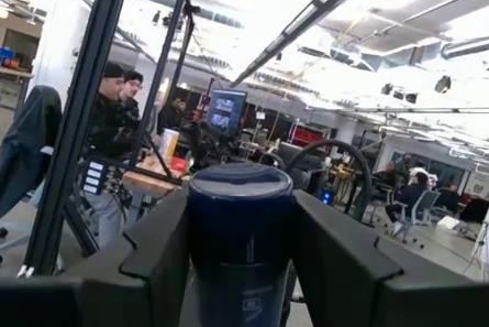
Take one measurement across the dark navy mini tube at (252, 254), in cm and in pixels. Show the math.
True size ~ 2.8 cm
Edges: (191, 254), (291, 254)
Apparent size = 291 - 191 = 100 px
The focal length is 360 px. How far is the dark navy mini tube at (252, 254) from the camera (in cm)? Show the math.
Depth = focal length * true size / apparent size = 360 * 2.8 / 100 = 10.1 cm
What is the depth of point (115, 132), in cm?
206.0
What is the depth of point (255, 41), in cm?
518.6
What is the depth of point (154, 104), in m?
2.054
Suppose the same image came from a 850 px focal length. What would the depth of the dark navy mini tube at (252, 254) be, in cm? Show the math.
Depth = focal length * true size / apparent size = 850 * 2.8 / 100 = 23.8 cm
